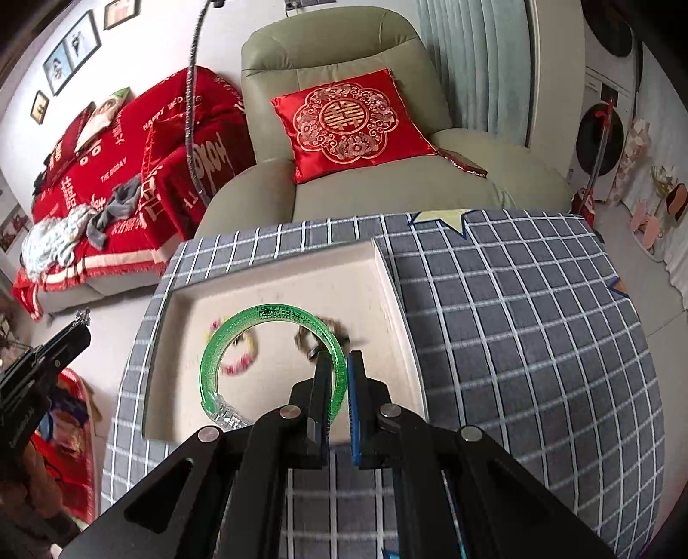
How far apart are the tray at (384, 276) and the grey checked cloth at (516, 323) in real space, point to point?
A. 30.4 cm B. 16.0 cm

B. 16.0 cm

closer one? the grey checked cloth at (516, 323) / the point at (336, 460)
A. the point at (336, 460) B. the grey checked cloth at (516, 323)

A. the point at (336, 460)

Answer this for the image: the point at (146, 252) closer to the camera than the tray at (384, 276)?
A. No B. Yes

A. No

How far off is the point at (339, 241) from whoever took this picture?
A. 11.4 cm B. 65.3 cm C. 20.4 cm D. 36.5 cm

D. 36.5 cm

In terms of distance to the camera, which is greater: the point at (502, 158) or the point at (403, 248)?
A. the point at (502, 158) B. the point at (403, 248)

A. the point at (502, 158)

What is the depth value of the point at (437, 364)?
A. 14.8 cm B. 23.6 cm

B. 23.6 cm

Tell me the distance between the camera and the point at (175, 388).
A. 177.0 cm B. 94.0 cm C. 49.9 cm D. 26.5 cm

D. 26.5 cm

